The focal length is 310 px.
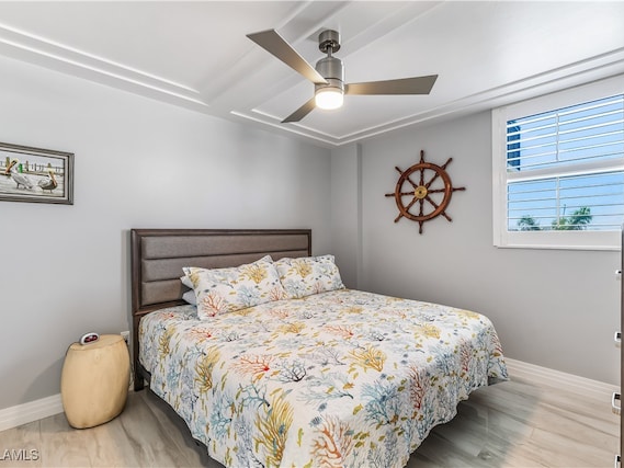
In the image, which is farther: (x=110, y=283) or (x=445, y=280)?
(x=445, y=280)

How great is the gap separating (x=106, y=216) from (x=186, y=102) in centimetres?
119

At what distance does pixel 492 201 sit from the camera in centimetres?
295

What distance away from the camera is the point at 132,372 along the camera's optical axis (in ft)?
8.46

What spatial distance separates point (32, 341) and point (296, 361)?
198cm

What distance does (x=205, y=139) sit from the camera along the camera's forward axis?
3.07m

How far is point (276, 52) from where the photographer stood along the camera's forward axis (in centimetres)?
146

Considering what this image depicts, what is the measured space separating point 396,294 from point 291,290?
1.41m

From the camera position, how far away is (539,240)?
2.72 metres

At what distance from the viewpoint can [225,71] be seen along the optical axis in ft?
7.70

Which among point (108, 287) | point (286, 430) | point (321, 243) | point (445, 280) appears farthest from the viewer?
point (321, 243)

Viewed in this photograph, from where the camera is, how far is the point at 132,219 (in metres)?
2.62

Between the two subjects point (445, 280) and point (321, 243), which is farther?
point (321, 243)

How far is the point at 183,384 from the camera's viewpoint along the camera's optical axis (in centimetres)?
183

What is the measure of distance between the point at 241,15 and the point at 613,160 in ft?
9.26

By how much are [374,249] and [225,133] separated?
2.19 m

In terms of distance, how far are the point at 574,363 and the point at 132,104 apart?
13.8ft

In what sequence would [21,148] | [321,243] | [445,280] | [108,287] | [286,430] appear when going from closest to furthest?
1. [286,430]
2. [21,148]
3. [108,287]
4. [445,280]
5. [321,243]

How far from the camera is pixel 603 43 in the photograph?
197 centimetres

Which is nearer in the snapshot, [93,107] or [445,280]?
[93,107]

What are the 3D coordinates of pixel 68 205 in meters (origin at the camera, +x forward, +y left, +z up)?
(2.32, 1.79, 0.21)

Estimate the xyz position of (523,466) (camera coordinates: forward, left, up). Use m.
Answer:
(1.71, -1.15, -1.27)

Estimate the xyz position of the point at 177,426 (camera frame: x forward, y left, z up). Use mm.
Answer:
(2084, 891, -1276)
